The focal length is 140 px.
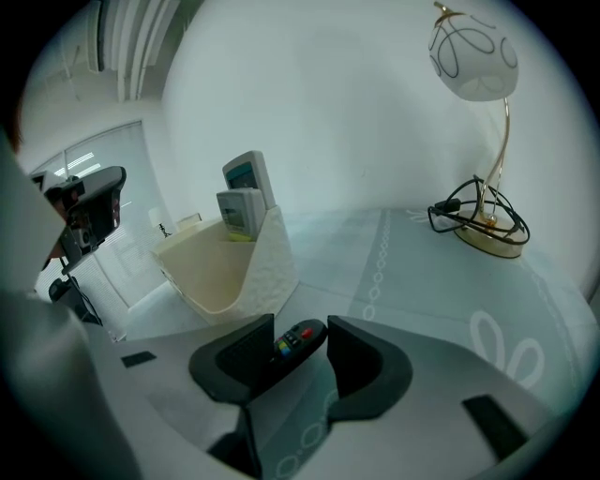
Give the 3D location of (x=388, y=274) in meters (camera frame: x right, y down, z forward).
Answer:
(0.112, 0.038, 0.159)

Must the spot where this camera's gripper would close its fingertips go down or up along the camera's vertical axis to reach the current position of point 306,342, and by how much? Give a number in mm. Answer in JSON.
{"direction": "down", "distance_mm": 18}

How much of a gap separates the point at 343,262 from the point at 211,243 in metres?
0.178

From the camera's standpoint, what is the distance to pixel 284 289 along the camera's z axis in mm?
154

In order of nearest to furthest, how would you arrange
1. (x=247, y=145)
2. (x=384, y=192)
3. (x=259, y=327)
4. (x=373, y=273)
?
(x=259, y=327)
(x=373, y=273)
(x=384, y=192)
(x=247, y=145)

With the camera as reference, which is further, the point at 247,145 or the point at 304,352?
the point at 247,145

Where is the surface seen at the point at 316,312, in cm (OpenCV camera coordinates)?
(1.8, 7.2, 13.9)

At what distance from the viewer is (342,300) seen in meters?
0.145

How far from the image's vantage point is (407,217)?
0.291 m

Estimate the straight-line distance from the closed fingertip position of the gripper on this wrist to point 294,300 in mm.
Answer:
57

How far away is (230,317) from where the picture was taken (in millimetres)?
93

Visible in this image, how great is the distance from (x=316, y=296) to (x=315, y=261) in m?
0.077

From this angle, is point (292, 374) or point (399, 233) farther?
point (399, 233)

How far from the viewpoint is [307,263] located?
22.6 centimetres

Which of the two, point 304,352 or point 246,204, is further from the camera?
point 246,204

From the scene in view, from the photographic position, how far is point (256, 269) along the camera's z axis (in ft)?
0.377

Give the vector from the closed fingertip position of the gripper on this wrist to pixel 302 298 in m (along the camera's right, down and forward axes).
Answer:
(0.010, 0.012, 0.055)

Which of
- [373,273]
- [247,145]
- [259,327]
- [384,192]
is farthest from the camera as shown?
[247,145]

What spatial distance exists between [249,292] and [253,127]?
26.51 inches

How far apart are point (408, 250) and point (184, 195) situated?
6.521 ft

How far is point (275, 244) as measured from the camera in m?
0.136

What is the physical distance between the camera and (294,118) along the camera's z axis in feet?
1.274

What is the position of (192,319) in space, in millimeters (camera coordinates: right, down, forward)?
(-150, 106, 157)

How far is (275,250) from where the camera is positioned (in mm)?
137

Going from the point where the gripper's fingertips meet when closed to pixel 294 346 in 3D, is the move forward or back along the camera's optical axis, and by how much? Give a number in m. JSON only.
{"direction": "back", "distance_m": 0.018}

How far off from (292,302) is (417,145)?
45.0 cm

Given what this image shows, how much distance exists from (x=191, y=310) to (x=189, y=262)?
0.349 feet
